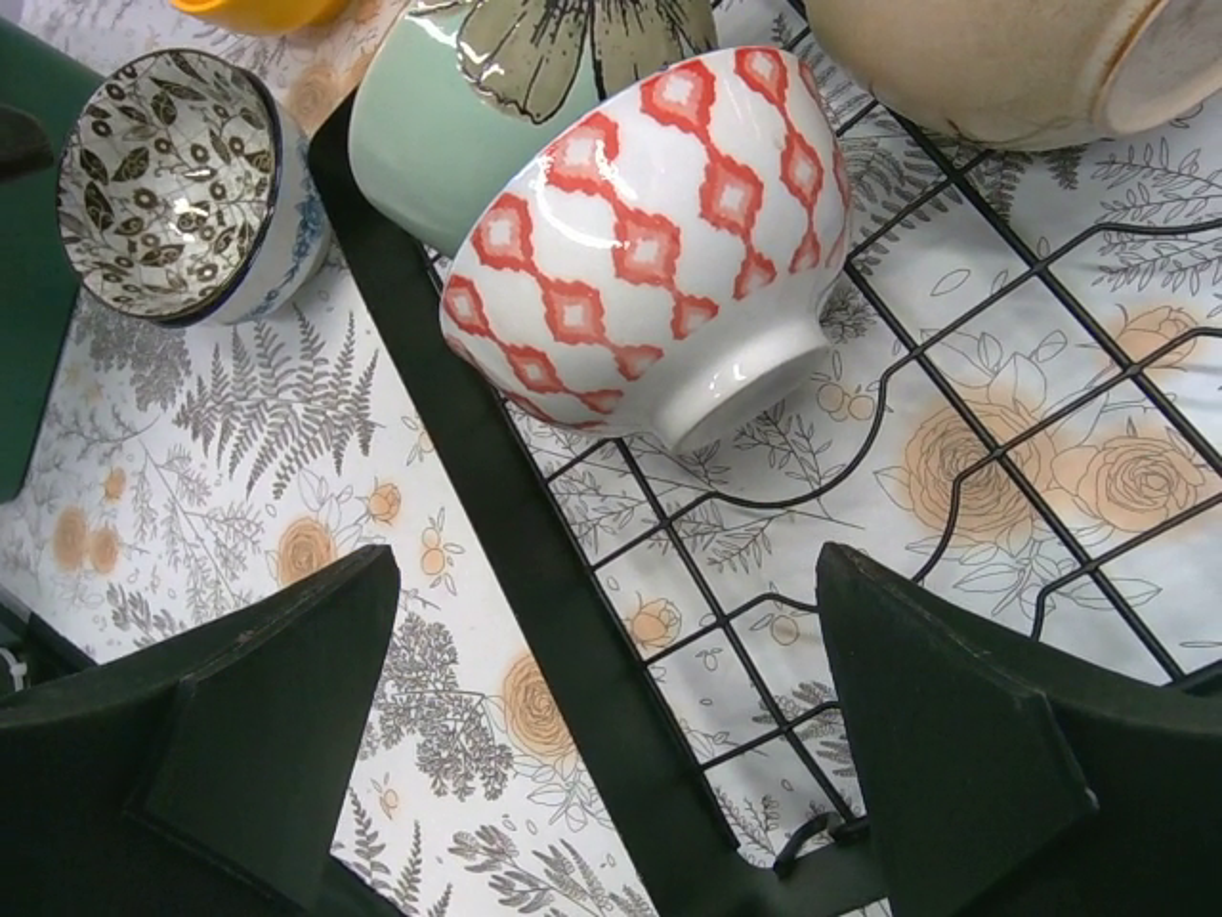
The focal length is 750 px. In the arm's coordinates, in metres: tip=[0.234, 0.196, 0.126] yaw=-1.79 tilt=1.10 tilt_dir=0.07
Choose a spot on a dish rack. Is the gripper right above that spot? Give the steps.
Dish rack: pixel (646, 772)
Going straight down, the gripper lands at: (775, 569)
Gap right in the image ~ -0.026 m
Gap up in the image ~ -0.058 m
Image right, in the arm's axes = (cos(yaw), sin(yaw)) = (cos(-1.79), sin(-1.79)) = (-0.217, -0.976)
Image up, in the arm's axes = (-sin(yaw), cos(yaw)) = (0.976, -0.217)
Move = gap right * image right + gap up * image up = -0.026 * (-0.217, -0.976) + (-0.058) * (0.976, -0.217) = (-0.051, 0.038) m
New position = tip + move = (0.234, 0.196) + (-0.051, 0.038) = (0.183, 0.234) m
Distance to move = sqrt((-0.051)**2 + 0.038**2) = 0.064 m
Lined up (within 0.02 m)? 0.064 >= 0.02, so no
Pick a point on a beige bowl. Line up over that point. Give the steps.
Beige bowl: pixel (1012, 75)
Going straight down, the gripper lands at: (775, 569)
Gap right in the image ~ 0.078 m
Gap up in the image ~ 0.097 m
Image right, in the arm's axes = (cos(yaw), sin(yaw)) = (cos(-1.79), sin(-1.79)) = (-0.217, -0.976)
Image up, in the arm's axes = (-sin(yaw), cos(yaw)) = (0.976, -0.217)
Move = gap right * image right + gap up * image up = 0.078 * (-0.217, -0.976) + 0.097 * (0.976, -0.217) = (0.078, -0.097) m
New position = tip + move = (0.234, 0.196) + (0.078, -0.097) = (0.312, 0.099) m
Distance to move = sqrt(0.078**2 + (-0.097)**2) = 0.124 m
Lined up before moving (within 0.02 m)? 0.124 >= 0.02, so no
